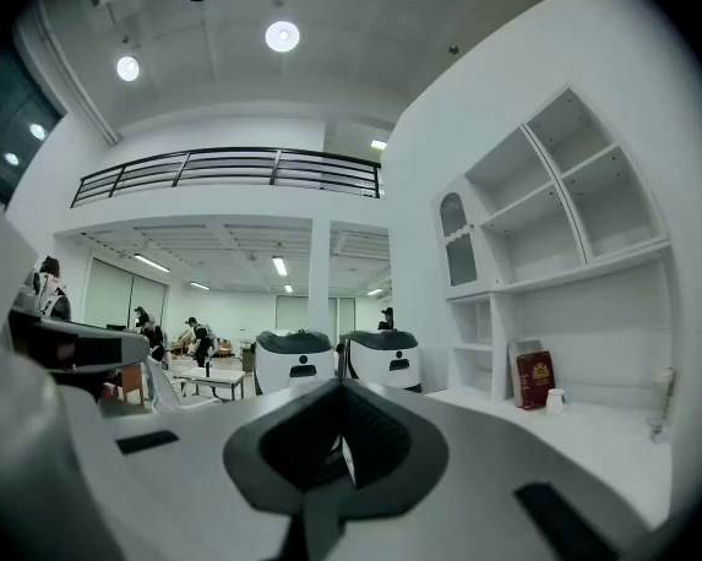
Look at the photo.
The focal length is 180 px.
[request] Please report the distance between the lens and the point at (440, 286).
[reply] 149 centimeters.
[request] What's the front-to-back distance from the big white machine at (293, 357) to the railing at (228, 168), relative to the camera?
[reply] 126 centimeters.
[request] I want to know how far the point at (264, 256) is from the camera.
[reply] 407 centimeters.
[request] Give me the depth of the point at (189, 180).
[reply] 214 centimeters.
